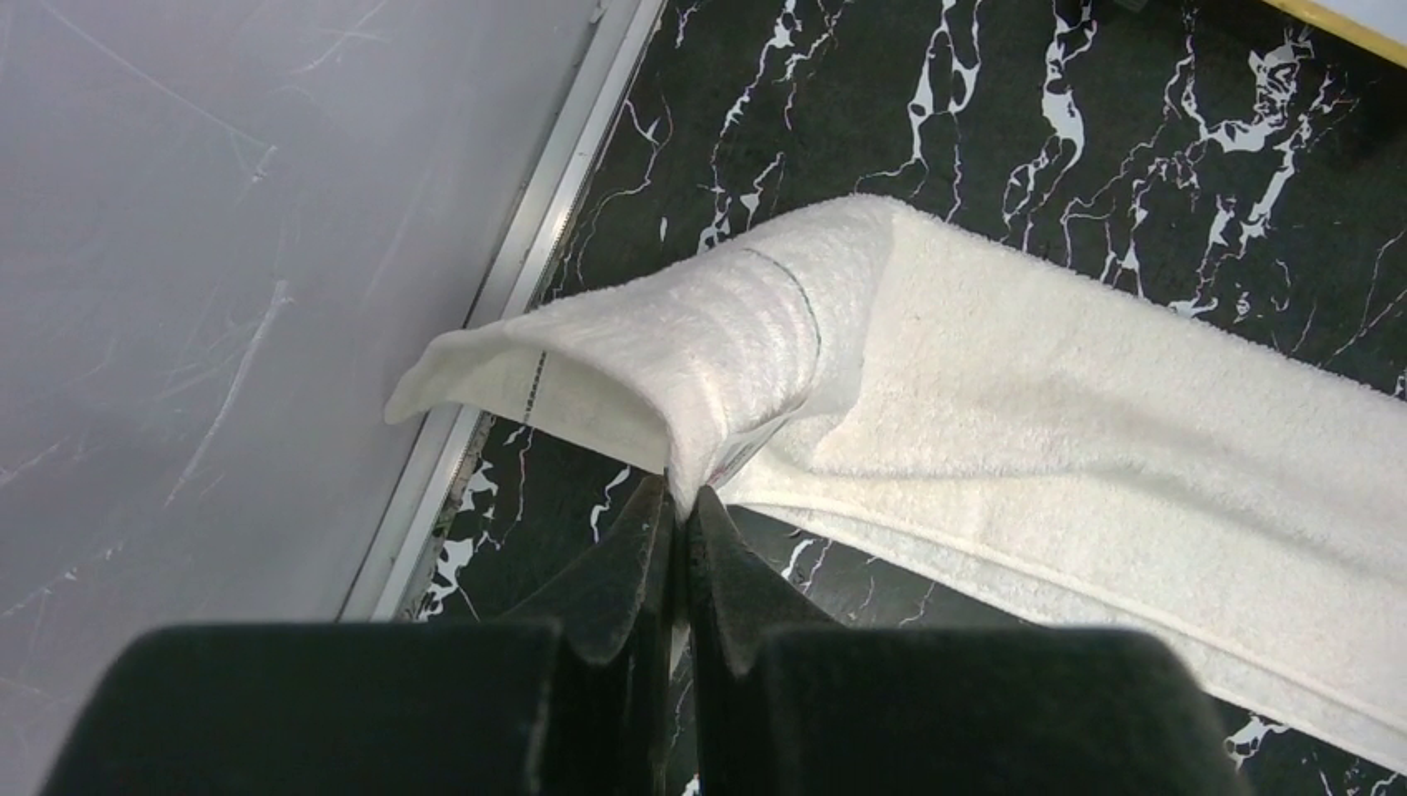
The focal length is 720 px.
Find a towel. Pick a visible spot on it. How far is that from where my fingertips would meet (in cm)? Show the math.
Where the fingertips would meet: at (681, 495), depth: about 14.9 cm
Towel: at (921, 397), depth: about 30.7 cm
Ahead = object depth - fingertip depth = 30.7 - 14.9 = 15.8 cm
Right of the fingertips: about 10.1 cm
Down from the fingertips: about -2.2 cm
Total distance = sqrt(ahead^2 + right^2 + down^2) = sqrt(15.8^2 + 10.1^2 + (-2.2)^2) = 18.9 cm
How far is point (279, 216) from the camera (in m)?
0.159
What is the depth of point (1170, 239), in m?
0.315
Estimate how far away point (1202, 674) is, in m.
0.326
